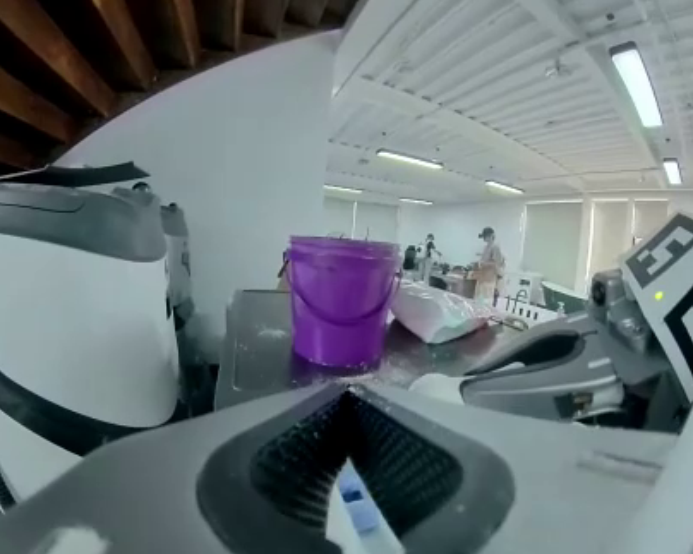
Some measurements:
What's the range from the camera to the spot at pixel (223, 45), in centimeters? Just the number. 105.1
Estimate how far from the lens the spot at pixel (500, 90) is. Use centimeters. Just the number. 191.2
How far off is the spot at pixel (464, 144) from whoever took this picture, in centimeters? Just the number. 331.1
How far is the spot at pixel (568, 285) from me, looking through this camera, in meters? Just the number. 4.025
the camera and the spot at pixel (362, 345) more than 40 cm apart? No.
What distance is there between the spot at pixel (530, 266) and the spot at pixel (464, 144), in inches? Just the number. 115.7
